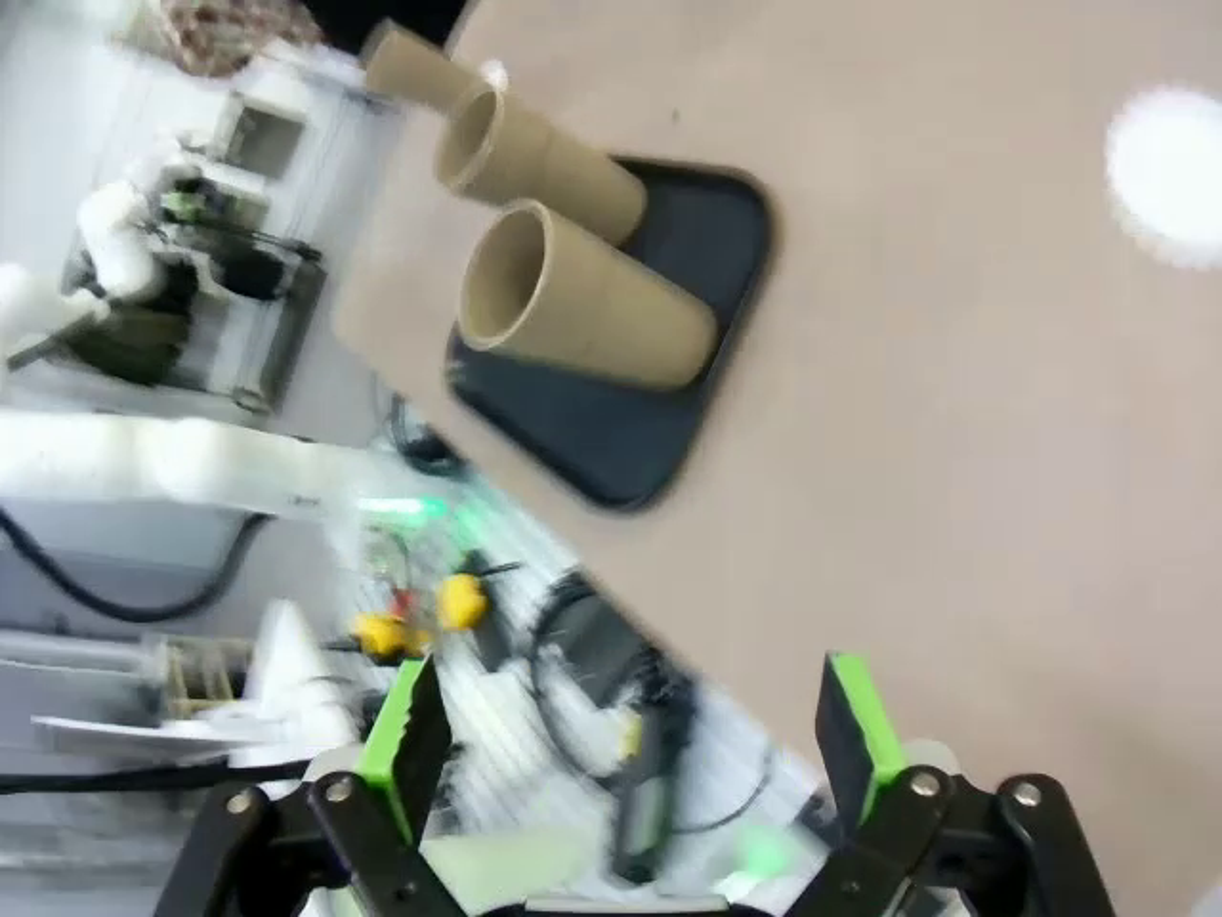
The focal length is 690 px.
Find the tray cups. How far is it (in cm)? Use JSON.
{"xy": [581, 316], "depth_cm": 37.4}
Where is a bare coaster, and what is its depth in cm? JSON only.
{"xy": [1165, 163], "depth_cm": 25.6}
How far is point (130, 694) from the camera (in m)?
2.855
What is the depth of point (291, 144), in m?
3.434
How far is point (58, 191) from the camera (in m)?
2.620
